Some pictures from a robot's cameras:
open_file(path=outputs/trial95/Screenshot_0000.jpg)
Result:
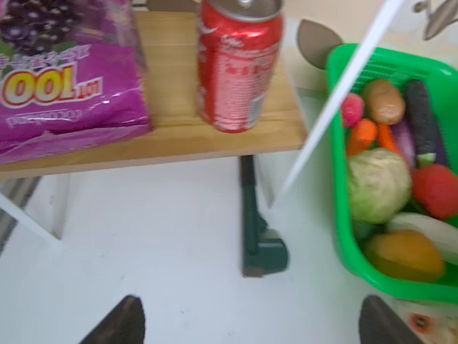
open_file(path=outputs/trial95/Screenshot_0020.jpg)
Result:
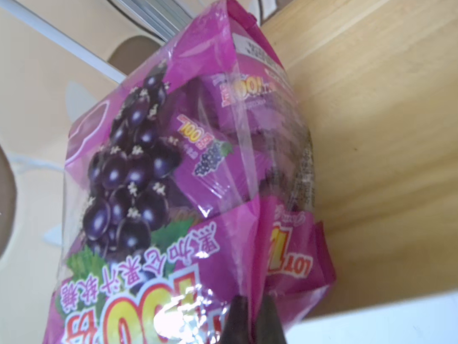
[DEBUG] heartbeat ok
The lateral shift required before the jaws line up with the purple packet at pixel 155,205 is 3.5 cm to the left.
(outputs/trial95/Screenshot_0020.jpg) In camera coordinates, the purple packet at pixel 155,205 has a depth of 10.5 cm.
